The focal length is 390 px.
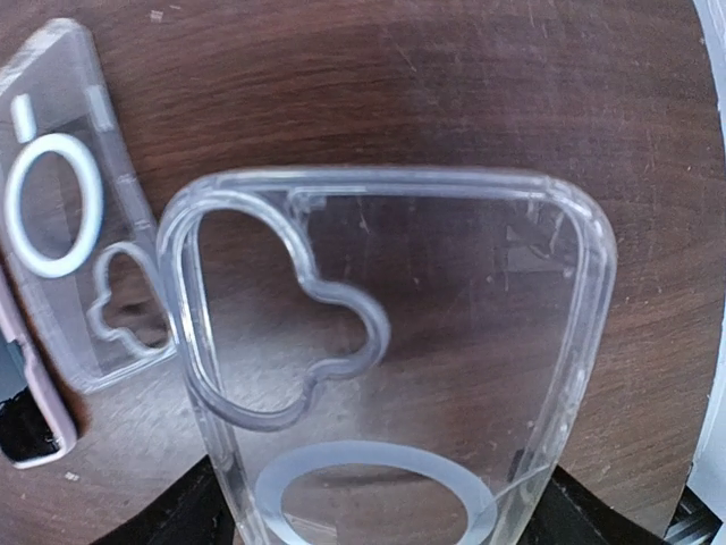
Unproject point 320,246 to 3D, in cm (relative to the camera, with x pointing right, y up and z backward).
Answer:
(-1.6, 0.8, -13.0)

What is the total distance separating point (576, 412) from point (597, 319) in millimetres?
45

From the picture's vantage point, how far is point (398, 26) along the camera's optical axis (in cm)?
11.8

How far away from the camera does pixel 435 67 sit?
0.121m

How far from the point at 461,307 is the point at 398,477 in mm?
81

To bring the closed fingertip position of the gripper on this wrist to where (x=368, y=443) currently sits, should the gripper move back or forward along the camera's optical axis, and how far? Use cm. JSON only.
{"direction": "forward", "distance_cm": 5.4}

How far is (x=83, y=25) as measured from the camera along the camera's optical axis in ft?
0.353

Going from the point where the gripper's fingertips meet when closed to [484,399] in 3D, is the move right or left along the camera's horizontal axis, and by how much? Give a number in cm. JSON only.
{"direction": "right", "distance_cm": 4.5}

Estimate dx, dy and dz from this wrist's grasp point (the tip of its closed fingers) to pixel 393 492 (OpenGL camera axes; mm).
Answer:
(9, -45, -60)

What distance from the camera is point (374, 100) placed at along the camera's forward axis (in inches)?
4.81

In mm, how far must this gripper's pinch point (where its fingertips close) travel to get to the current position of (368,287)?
63

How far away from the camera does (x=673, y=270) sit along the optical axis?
0.139 metres

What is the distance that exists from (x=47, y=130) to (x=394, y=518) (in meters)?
0.229

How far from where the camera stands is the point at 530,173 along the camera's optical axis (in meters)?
0.128

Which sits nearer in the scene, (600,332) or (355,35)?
(355,35)

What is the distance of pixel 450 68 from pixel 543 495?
0.439 feet

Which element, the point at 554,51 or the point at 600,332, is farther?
the point at 600,332

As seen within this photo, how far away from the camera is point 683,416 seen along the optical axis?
15.6 centimetres

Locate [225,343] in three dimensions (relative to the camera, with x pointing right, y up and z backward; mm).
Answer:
(-53, -27, -136)

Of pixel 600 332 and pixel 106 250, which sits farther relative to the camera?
pixel 600 332

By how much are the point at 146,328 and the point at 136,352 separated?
0.040ft

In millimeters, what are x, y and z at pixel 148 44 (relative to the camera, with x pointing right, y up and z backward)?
(-85, 86, -114)

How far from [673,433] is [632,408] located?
0.050 m

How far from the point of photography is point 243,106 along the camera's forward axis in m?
0.121

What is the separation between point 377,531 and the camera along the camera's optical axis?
15.8 cm
